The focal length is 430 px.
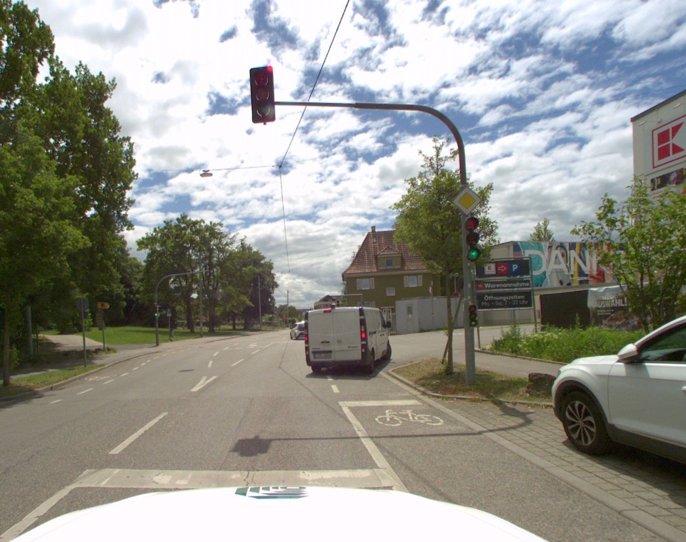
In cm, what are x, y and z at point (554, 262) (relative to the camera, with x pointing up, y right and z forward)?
(71, 2630, 6216)

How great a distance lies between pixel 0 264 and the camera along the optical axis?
9.40 meters

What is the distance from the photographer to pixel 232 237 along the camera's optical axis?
66.3m

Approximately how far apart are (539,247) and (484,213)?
179 feet

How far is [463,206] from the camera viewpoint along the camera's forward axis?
9.24 meters

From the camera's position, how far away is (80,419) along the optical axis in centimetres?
639

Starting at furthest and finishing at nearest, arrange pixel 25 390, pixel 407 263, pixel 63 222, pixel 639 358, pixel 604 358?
pixel 407 263, pixel 63 222, pixel 25 390, pixel 604 358, pixel 639 358

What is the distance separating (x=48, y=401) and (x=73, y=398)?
0.52 m

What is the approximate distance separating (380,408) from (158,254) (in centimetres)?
5457

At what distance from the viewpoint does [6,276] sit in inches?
398

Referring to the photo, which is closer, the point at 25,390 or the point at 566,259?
the point at 25,390

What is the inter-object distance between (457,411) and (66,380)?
1176cm

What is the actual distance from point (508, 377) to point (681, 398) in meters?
6.34

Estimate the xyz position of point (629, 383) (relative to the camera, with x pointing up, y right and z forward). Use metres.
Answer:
(-1.06, 2.58, 4.46)

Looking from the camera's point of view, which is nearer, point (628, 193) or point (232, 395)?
point (232, 395)

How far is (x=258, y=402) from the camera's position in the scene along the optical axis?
822 cm

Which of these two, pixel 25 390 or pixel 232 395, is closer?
pixel 232 395

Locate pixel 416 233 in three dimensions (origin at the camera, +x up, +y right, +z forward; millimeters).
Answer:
(931, 1802, 12178)

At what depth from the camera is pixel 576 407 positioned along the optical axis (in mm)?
5224

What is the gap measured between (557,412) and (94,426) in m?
6.39

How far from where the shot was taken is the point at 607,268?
1184 cm

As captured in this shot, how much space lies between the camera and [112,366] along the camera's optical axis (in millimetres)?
17364

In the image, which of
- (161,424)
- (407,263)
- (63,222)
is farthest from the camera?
(407,263)
